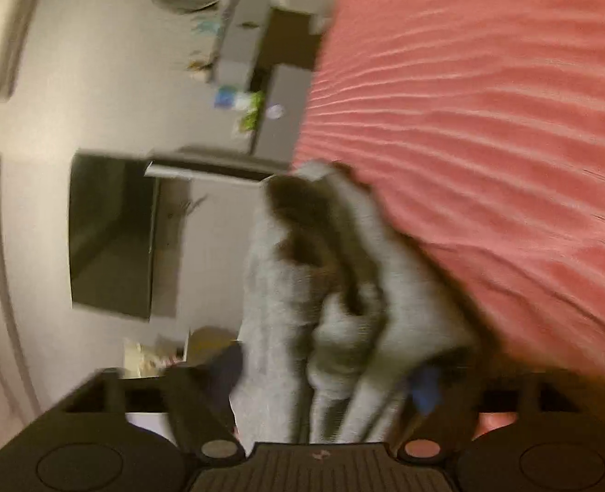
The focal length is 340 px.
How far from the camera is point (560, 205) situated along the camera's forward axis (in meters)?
0.09

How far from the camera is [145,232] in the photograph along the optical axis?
5.718ft

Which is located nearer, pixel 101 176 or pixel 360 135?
pixel 360 135

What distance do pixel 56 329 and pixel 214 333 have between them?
3.856 ft

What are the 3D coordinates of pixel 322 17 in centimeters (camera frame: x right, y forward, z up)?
(6.2, 111.8, 88.3)

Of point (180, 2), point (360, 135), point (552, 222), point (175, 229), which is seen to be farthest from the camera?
point (175, 229)

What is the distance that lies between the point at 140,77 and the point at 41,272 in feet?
4.42

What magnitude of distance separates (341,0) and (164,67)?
56.16 inches

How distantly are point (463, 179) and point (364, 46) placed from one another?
0.21 m

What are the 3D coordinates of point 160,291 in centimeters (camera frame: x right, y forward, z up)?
(-87.5, 198.1, -27.1)

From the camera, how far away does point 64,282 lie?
1803 millimetres

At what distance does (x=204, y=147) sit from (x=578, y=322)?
174.3cm

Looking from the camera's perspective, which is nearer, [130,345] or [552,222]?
[552,222]

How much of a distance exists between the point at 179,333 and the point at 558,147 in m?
2.28

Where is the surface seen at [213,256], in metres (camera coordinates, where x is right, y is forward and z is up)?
(-0.512, 1.950, -0.056)

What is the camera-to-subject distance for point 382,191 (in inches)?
8.70

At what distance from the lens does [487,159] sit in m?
0.13

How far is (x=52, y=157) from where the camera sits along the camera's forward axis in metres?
1.52

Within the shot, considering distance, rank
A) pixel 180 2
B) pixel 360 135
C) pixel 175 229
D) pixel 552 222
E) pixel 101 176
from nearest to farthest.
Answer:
pixel 552 222
pixel 360 135
pixel 180 2
pixel 101 176
pixel 175 229

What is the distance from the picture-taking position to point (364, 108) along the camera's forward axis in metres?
0.27

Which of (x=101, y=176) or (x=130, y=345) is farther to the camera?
(x=130, y=345)

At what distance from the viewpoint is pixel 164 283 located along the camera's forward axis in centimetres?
196.8

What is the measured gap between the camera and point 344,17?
0.36 meters
